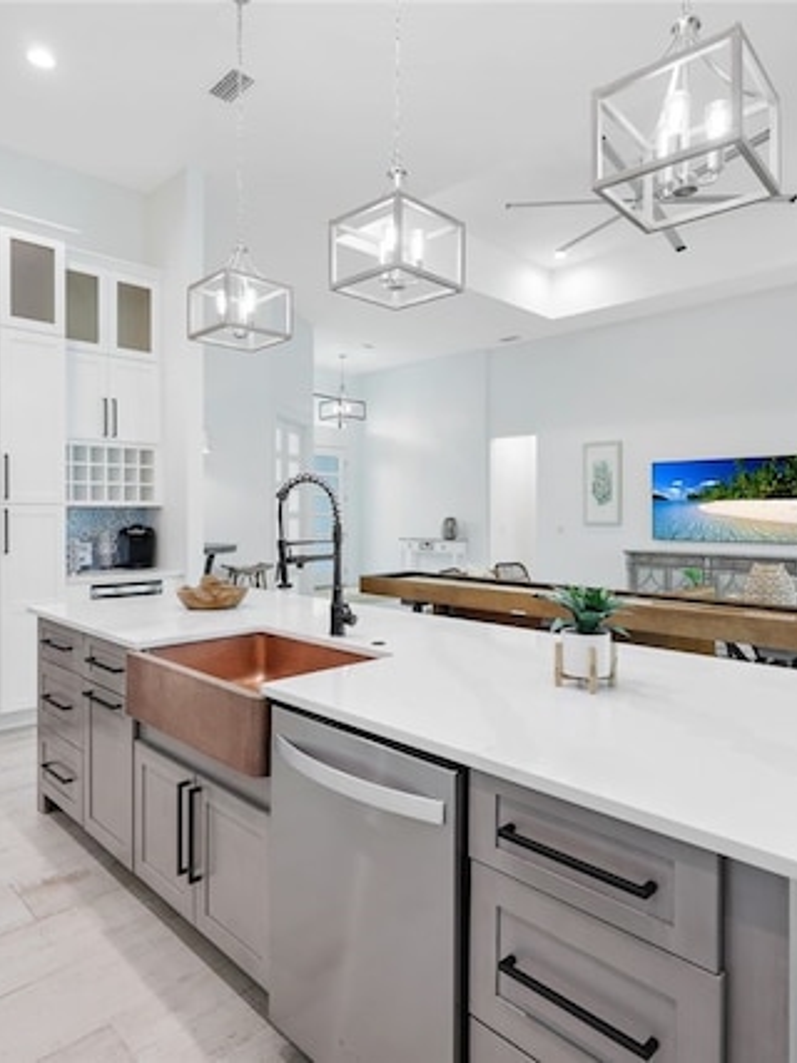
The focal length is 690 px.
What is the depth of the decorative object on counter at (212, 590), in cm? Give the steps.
Edges: (177, 592), (247, 592)
Physical span ≈ 28.3 cm
Span in the image = 247 - 177 = 70 px
Depth = focal length · physical span / span in the image = 690 · 28.3 / 70 = 279.0 cm
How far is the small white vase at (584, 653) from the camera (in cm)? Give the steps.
Edges: (559, 656), (614, 656)
Physical span ≈ 12.6 cm
Span in the image = 614 - 559 = 55 px
Depth = focal length · physical span / span in the image = 690 · 12.6 / 55 = 158.1 cm
